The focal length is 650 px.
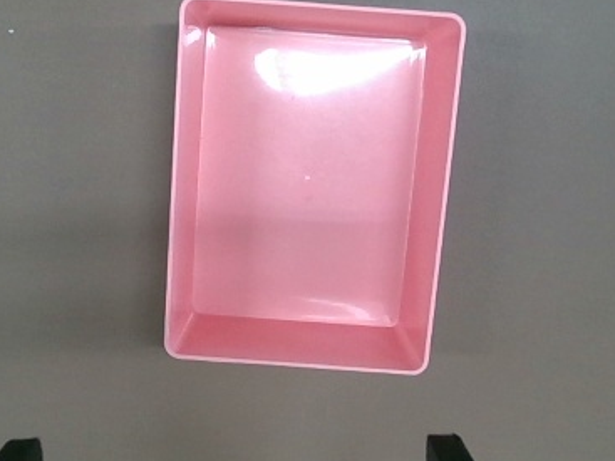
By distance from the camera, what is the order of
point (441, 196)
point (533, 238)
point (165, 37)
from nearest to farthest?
point (441, 196) < point (165, 37) < point (533, 238)

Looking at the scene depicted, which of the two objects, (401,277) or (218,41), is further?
(401,277)

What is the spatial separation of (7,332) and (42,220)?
0.428ft

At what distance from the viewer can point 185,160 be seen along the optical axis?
0.600 metres

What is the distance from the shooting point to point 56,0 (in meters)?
0.616

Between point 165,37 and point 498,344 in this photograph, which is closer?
point 165,37

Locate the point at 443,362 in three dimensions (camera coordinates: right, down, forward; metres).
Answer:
(0.144, 0.141, 0.702)

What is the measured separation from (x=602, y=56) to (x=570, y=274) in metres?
0.222

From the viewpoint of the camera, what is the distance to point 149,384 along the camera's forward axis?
0.696 meters

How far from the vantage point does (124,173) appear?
25.65 inches

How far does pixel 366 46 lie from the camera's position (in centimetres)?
63.6

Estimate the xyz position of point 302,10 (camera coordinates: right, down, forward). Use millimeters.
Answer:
(-5, -190, 555)

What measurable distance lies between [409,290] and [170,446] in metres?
0.313

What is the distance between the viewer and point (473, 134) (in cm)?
65.5

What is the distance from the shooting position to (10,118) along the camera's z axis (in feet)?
2.089

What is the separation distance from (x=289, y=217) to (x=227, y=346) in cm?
14.5

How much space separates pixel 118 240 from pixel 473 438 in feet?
1.437

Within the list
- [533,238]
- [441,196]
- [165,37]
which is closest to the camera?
[441,196]

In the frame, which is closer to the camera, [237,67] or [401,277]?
[237,67]

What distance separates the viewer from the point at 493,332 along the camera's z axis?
0.697 metres

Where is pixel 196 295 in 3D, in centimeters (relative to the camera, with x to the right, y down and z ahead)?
(-11.7, 6.9, 68.1)

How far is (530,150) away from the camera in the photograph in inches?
25.96

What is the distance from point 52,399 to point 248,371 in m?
0.217
